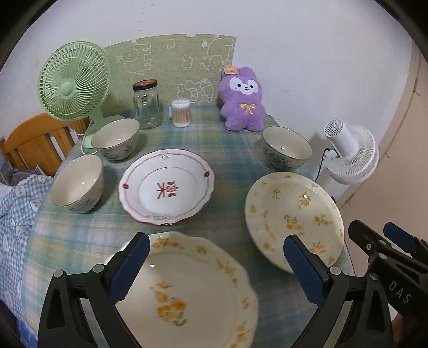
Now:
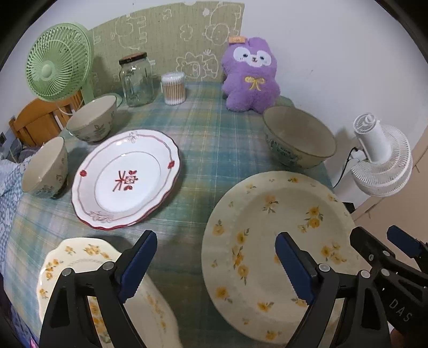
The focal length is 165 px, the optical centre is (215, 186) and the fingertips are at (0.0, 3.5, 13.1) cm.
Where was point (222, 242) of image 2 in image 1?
[257, 217]
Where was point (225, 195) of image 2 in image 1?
[250, 189]
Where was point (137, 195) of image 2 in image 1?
[183, 199]
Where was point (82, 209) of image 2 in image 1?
[138, 214]
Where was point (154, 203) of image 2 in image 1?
[205, 201]
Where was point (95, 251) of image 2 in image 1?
[164, 243]
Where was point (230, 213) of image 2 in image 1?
[256, 200]
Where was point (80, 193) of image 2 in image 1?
[129, 202]
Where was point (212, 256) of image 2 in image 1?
[255, 225]
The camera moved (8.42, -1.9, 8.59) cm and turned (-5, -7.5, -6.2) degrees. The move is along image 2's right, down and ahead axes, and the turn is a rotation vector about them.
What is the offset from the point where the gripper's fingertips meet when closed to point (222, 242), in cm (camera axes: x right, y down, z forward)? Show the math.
Match in image 1: (257, 217)
Lens distortion: small
Without the rotation = (257, 217) rotated by (5, 7.5, 6.2) degrees = (277, 209)
Disparity in x = 277 − 222 = 55 px
Pixels from centre = 277 − 215 = 62 px
Depth = (focal length × move right − pixels from centre × move ahead) ÷ disparity = (165 × 8.42 − 62 × 8.59) ÷ 55 = (1389.3 − 532.58) ÷ 55 = 856.72 ÷ 55 = 15.6 cm
Right of the camera ≈ 0.7 cm
Down from the camera ≈ 5.6 cm
Offset = (right, down, depth) − fingertips = (0.7, 5.6, 15.6) − (0.0, 3.5, 13.1) = (0.7, 2.1, 2.5) cm
Would closing now pinch that exact spot? no
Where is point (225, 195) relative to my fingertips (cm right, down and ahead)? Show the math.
Match in image 1: (250, 189)
Lens distortion: small
Without the rotation = (250, 189) rotated by (5, 7.5, 6.2) degrees = (274, 180)
Disparity in x = 274 − 225 = 49 px
Pixels from centre = 274 − 215 = 59 px
Depth = (focal length × move right − pixels from centre × move ahead) ÷ disparity = (165 × 8.42 − 59 × 8.59) ÷ 49 = (1389.3 − 506.81) ÷ 49 = 882.49 ÷ 49 = 18.0 cm
Right of the camera = (x − centre x) × depth ÷ focal length = (225 − 215) × 18.0 ÷ 165 = 1.1 cm
Down from the camera = (y − centre y) × depth ÷ focal length = (195 − 186) × 18.0 ÷ 165 = 1.0 cm
Offset = (right, down, depth) − fingertips = (1.1, 1.0, 18.0) − (0.0, 3.5, 13.1) = (1.1, -2.5, 4.9) cm
Would closing now pinch that exact spot? no
